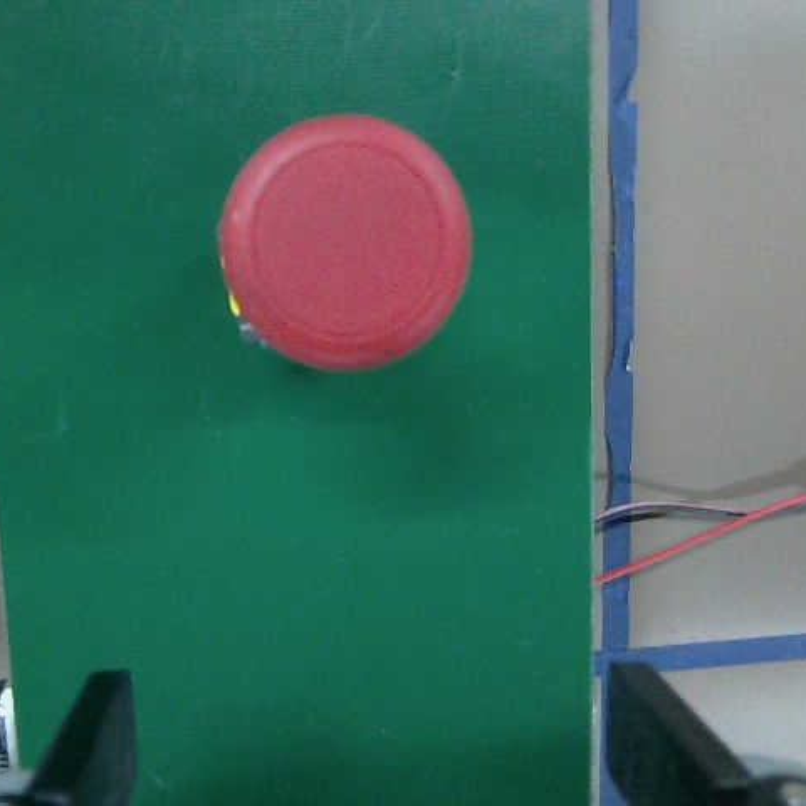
Seen from the camera, the red button lies at a depth of 148 mm.
Seen from the wrist camera, the red button is offset from the fingertips by 4 mm to the left.
In the gripper frame, the vertical correction needed to align with the red button is 92 mm up.
